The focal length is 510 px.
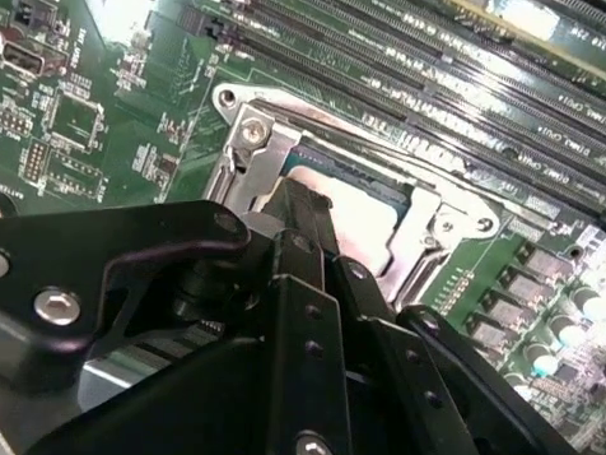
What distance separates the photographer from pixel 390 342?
0.097 meters

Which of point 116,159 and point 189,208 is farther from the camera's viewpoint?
point 116,159

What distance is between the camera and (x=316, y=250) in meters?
0.126

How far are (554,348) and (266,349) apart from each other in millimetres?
147

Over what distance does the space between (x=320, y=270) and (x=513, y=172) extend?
8.6 centimetres

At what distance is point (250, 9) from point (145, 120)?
5.1 cm

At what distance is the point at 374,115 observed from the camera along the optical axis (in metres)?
0.163

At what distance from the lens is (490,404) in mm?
102

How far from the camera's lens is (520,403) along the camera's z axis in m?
0.104

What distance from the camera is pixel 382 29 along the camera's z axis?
0.501ft

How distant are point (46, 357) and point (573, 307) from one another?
7.00 inches

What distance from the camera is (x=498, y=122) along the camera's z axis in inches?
6.36

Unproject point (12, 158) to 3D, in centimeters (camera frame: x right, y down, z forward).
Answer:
(-10.6, -2.5, 17.6)

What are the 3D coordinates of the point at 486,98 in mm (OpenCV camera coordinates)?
(56, -39, 159)

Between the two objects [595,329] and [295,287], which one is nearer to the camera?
[295,287]

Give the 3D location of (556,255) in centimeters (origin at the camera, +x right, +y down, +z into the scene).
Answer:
(8.5, 1.0, 17.5)

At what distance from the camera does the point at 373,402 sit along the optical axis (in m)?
0.089

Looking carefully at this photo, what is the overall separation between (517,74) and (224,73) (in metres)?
0.090

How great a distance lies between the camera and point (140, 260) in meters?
0.088

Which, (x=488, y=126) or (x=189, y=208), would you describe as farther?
(x=488, y=126)

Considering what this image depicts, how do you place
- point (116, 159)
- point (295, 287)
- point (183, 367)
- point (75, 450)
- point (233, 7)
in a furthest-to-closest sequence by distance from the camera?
point (116, 159) → point (233, 7) → point (295, 287) → point (183, 367) → point (75, 450)

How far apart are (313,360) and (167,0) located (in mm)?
126

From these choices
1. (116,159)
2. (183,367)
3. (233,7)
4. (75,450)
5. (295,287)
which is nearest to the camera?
(75,450)
